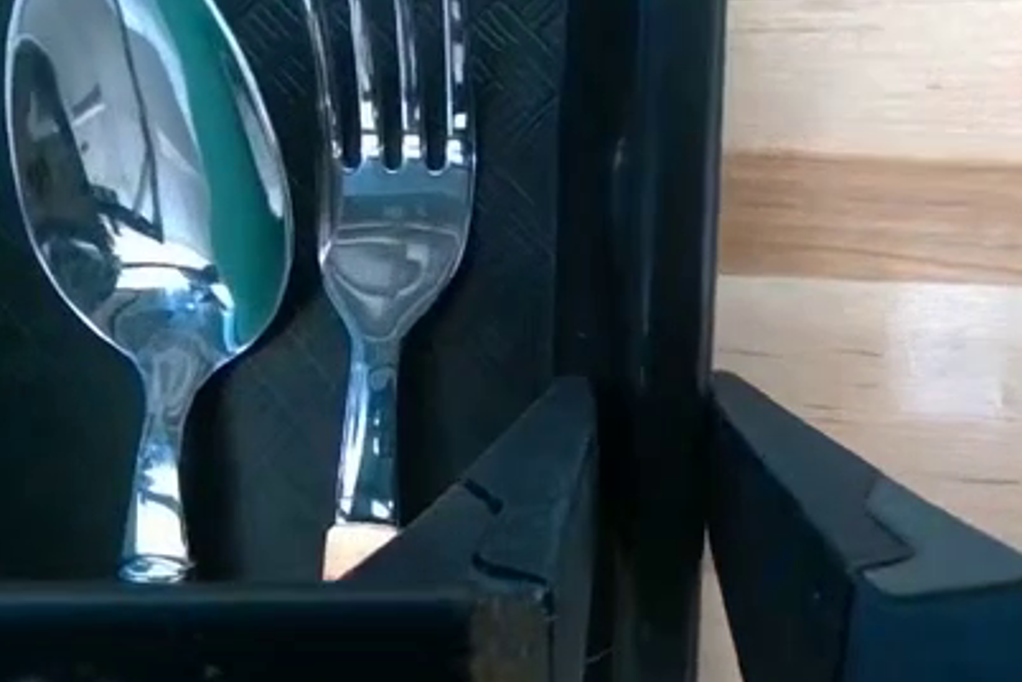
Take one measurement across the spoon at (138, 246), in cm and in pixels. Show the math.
Real size ≈ 3.4 cm
Edge pixels: (47, 272), (287, 206)
Apparent size = sqrt((287 - 47)^2 + (272 - 206)^2) = 249 px
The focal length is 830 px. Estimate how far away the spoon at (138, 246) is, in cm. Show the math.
Distance from the camera = focal length * real size / apparent size = 830 * 3.4 / 249 = 11.3 cm
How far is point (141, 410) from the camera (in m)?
0.12
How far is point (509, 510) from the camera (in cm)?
6.8
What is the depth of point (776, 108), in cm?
11.5
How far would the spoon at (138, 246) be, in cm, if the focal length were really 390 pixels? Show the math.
Distance from the camera = focal length * real size / apparent size = 390 * 3.4 / 249 = 5.3 cm
